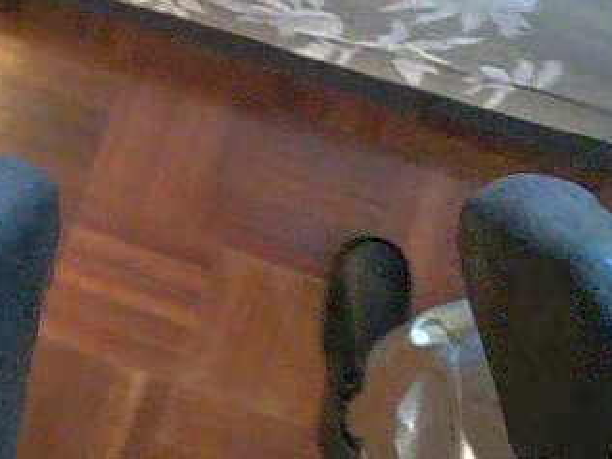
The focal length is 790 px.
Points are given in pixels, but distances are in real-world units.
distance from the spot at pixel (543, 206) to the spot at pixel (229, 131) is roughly fifty-nine centimetres
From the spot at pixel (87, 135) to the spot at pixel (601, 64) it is forty-two centimetres.
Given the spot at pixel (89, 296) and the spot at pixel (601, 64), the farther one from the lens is the spot at pixel (89, 296).
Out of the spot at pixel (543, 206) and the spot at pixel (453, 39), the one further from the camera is the spot at pixel (453, 39).
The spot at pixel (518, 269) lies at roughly nine centimetres from the camera.
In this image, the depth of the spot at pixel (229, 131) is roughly sixty-seven centimetres.
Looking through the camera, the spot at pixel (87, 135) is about sixty-six centimetres away.
